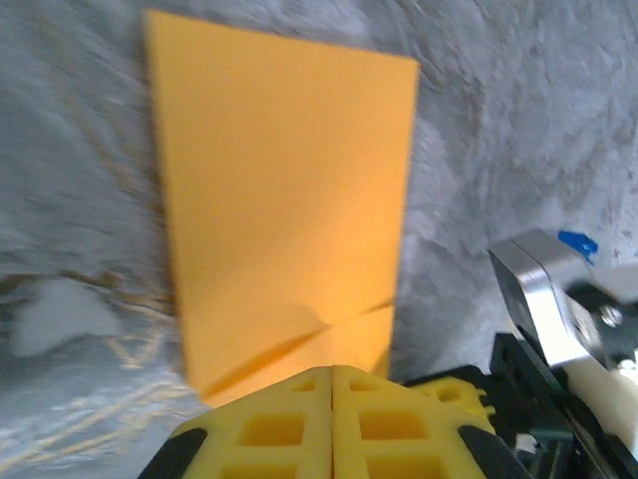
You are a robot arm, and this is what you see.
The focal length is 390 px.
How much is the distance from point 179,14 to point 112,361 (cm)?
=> 9.2 centimetres.
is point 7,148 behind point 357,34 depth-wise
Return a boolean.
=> False
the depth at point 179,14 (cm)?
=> 10.0 centimetres.
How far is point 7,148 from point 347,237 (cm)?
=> 10.6 centimetres.
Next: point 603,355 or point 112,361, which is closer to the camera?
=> Point 112,361.
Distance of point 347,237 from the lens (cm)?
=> 15.3 centimetres.
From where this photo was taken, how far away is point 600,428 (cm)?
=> 15.0 centimetres.
